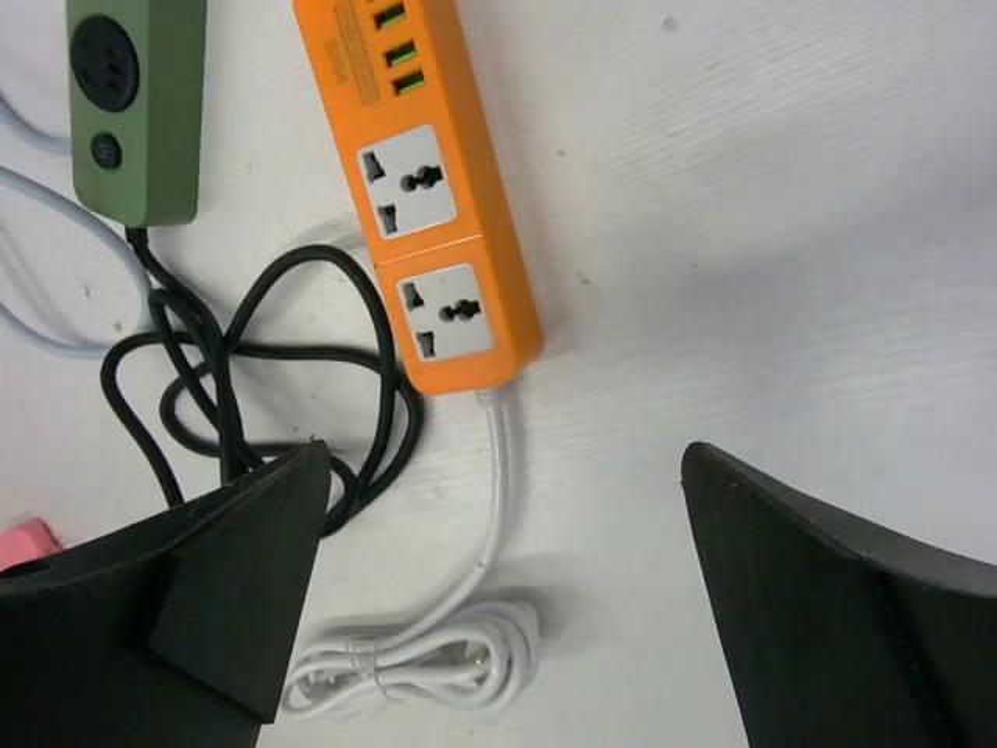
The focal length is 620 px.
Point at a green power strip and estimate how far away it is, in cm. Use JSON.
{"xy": [136, 50], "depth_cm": 24.5}
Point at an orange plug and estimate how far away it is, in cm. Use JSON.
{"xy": [390, 58], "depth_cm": 20.4}
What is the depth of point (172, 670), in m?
0.081
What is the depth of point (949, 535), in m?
0.221
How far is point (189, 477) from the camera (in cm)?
36.2
